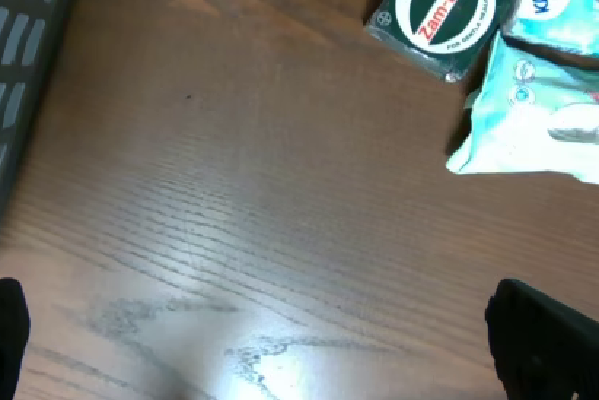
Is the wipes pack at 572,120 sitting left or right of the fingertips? Aligning the TCP with the wipes pack at 572,120 requires a shift to the right.
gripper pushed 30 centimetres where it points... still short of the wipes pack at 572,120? no
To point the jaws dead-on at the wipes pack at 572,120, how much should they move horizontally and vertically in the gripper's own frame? The in-plane displacement from the gripper axis to the wipes pack at 572,120 amounts to 17.6 centimetres right and 3.1 centimetres down.
